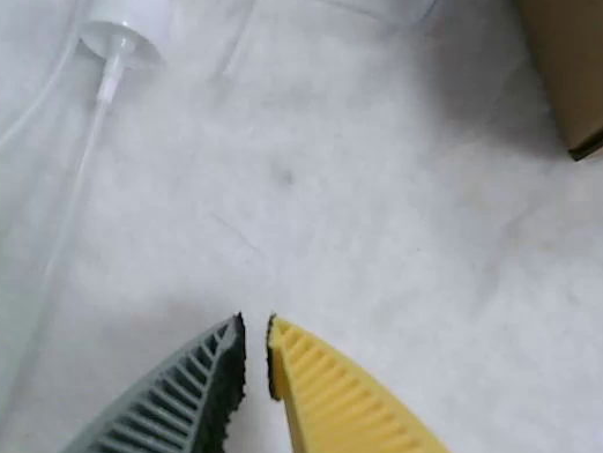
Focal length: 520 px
(1) what is distance of the spot at x=194, y=150 to the camera
Use mm. Use a full sentence.
Solution: Measured from the camera, the spot at x=194, y=150 is 158 millimetres away.
(2) Find the distance between the spot at x=317, y=265 and the camera. Use mm. Use a full sentence.
Solution: The distance between the lens and the spot at x=317, y=265 is 149 millimetres.
(3) What's the distance to the spot at x=304, y=71 from the camera position in mm? Use a full sentence.
Solution: The picture puts the spot at x=304, y=71 at a depth of 162 millimetres.
(4) Depth estimate for the spot at x=434, y=197, please. Use mm. Use a full sentence.
Solution: Relative to the camera, the spot at x=434, y=197 sits at a depth of 151 millimetres.
